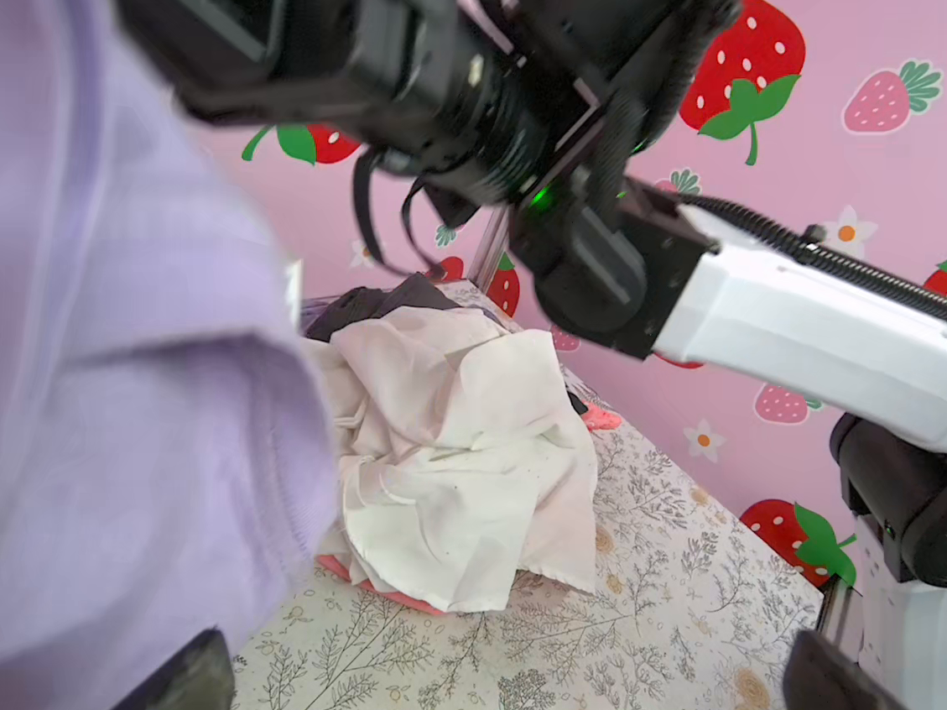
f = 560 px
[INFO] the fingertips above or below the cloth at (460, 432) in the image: below
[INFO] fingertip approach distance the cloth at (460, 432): 0.321 metres
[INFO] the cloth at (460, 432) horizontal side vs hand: left
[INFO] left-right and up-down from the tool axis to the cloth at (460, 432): 0.040 metres left / 0.188 metres down
